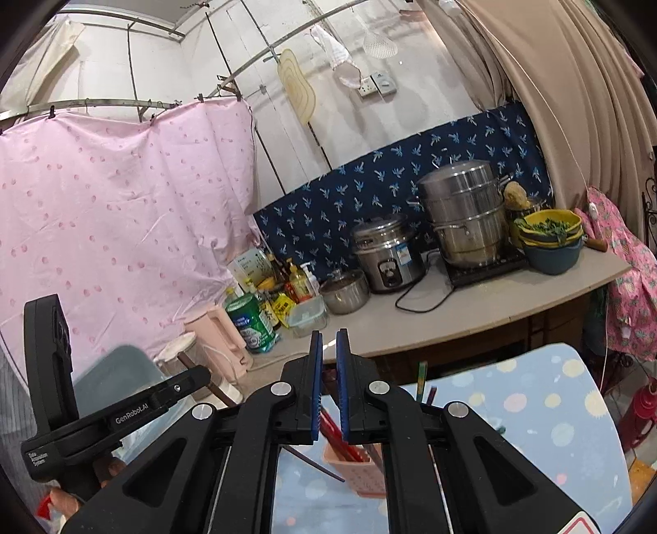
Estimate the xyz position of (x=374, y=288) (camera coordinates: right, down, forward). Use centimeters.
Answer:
(17.0, 4.8, 96.7)

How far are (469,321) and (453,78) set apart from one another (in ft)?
3.658

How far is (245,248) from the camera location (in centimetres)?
123.9

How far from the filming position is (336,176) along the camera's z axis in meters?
1.085

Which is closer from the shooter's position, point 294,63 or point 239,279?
point 294,63

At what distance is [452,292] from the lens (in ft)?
2.484

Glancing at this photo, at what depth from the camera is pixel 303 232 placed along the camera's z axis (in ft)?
4.151

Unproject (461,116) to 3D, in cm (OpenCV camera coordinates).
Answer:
(61.7, -74.9, 90.8)

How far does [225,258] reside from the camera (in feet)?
3.659

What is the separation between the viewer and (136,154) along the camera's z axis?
0.684m

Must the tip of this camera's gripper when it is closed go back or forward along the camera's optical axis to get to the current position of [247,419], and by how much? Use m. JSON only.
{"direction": "back", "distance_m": 0.067}

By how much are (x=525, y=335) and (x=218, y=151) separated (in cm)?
146.1

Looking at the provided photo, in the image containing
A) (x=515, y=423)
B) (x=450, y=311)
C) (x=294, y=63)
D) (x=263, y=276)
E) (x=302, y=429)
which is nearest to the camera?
(x=302, y=429)

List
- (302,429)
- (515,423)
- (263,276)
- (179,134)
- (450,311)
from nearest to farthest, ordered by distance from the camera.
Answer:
(302,429) → (515,423) → (450,311) → (179,134) → (263,276)

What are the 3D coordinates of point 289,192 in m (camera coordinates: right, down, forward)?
(-0.215, -0.443, 1.289)

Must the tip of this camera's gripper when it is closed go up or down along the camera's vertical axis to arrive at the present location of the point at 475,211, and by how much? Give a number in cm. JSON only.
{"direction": "up", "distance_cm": 22.6}

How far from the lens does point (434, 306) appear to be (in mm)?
735

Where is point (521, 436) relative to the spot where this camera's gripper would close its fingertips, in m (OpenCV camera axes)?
(0.319, 0.231, 0.140)

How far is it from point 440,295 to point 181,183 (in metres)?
1.108

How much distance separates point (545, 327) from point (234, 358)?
1043mm

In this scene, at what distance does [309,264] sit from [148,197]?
825mm

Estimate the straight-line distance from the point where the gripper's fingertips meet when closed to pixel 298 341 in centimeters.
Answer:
80.4

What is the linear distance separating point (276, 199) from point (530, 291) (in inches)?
45.10

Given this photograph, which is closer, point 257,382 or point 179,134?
point 257,382

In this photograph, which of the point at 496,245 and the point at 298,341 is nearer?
the point at 496,245

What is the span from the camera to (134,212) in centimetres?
65.5

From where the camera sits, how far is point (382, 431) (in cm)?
6.4
